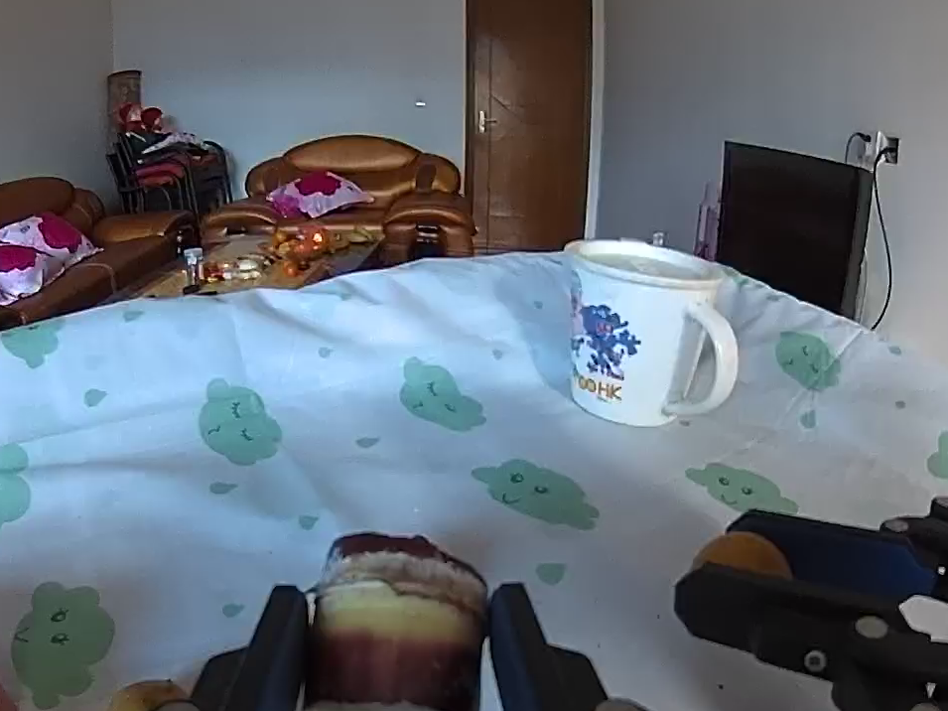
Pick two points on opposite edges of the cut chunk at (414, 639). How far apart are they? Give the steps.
Physical span ≈ 3.3 cm
Opposite edges: (310, 630), (482, 646)
Span in pixels = sqrt((482 - 310)^2 + (646 - 630)^2) = 173 px
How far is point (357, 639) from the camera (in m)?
0.105
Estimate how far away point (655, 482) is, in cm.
29.2
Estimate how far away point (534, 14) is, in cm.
330.8
